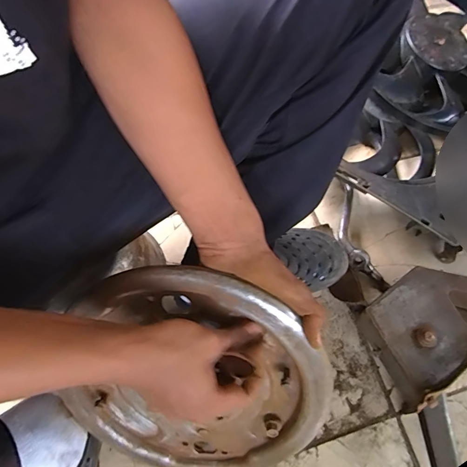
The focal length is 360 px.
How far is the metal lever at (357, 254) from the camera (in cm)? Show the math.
Edge pixels: (342, 183), (384, 292)
Physical size ≈ 19.9 cm
Size in the image = √((384 - 342)² + (292 - 183)²) = 117 px
Depth = focal length · physical size / size in the image = 360 · 19.9 / 117 = 61.2 cm
